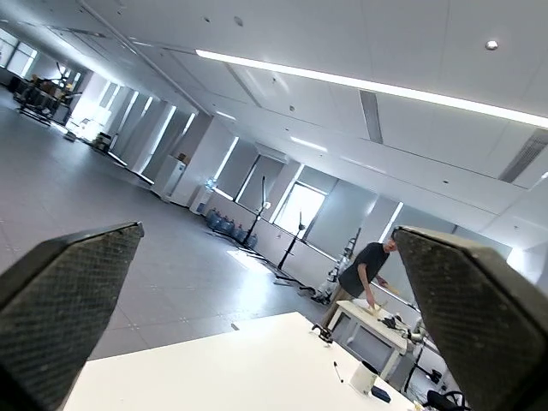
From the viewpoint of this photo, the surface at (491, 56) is 159.5 cm away.
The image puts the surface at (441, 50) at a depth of 174.7 cm.
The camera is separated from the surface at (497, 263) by 6.4 cm.
